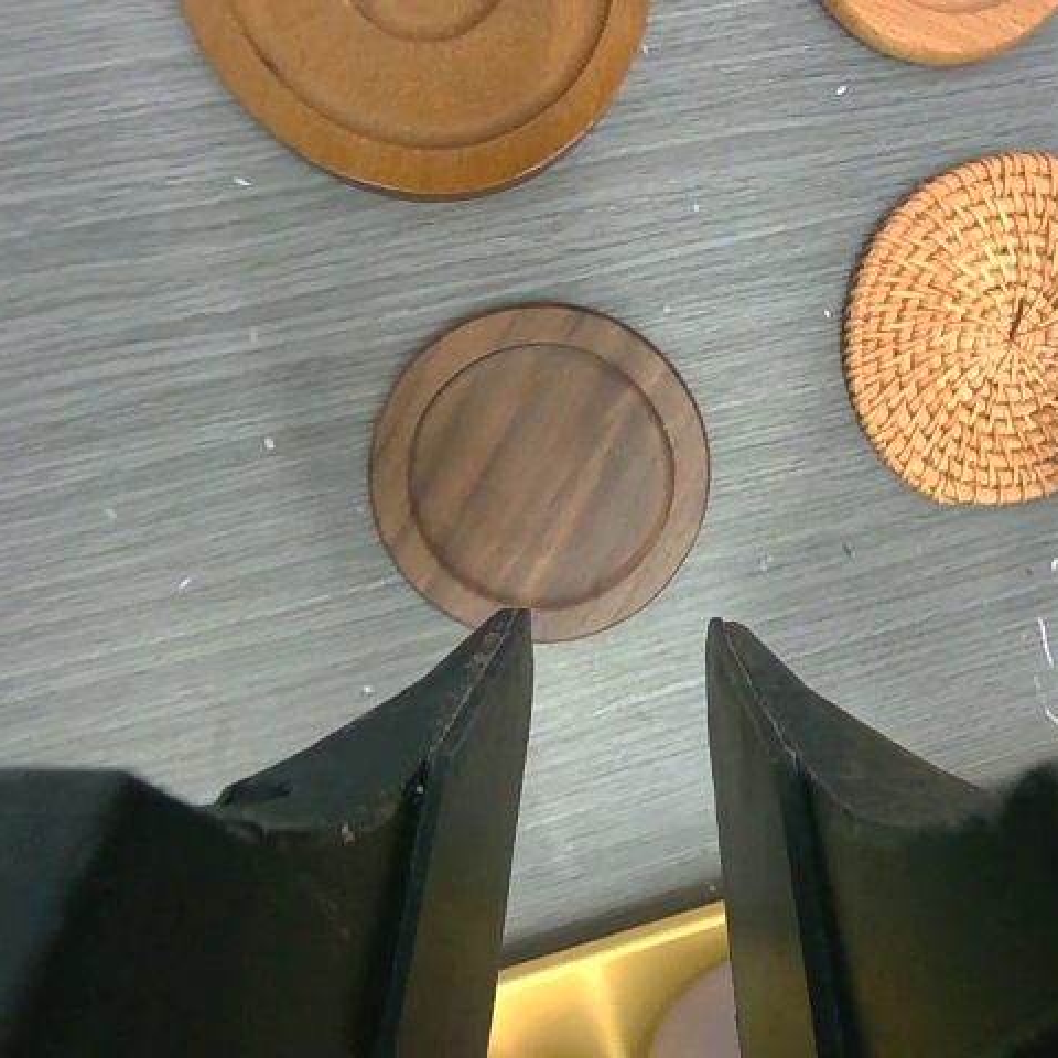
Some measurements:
true width of the dark walnut coaster at column 543, row 468: 8.9 centimeters.
distance between the dark walnut coaster at column 543, row 468 and the mid-brown coaster at column 940, row 45: 15.1 centimeters.
the dark walnut coaster at column 543, row 468 depth value: 22.7 centimeters.
